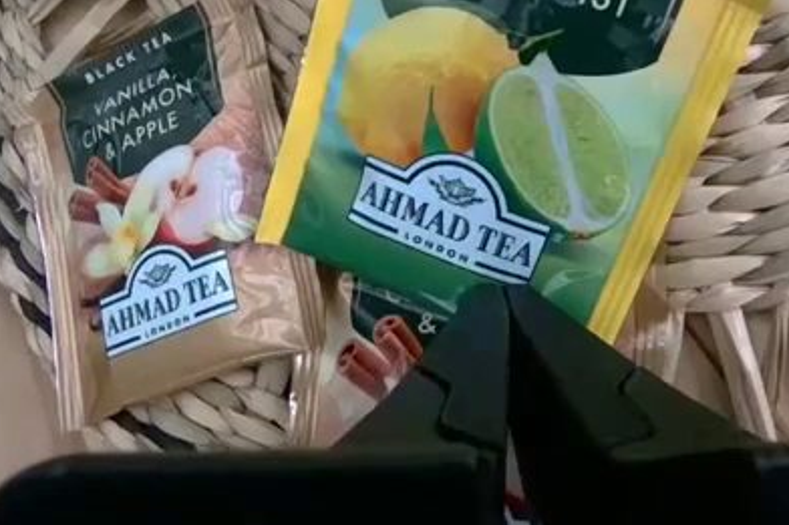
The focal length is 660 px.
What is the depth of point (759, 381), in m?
0.083
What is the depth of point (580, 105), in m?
0.092
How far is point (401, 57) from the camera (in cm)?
9.9
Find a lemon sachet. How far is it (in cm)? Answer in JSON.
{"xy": [602, 308], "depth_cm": 9.2}
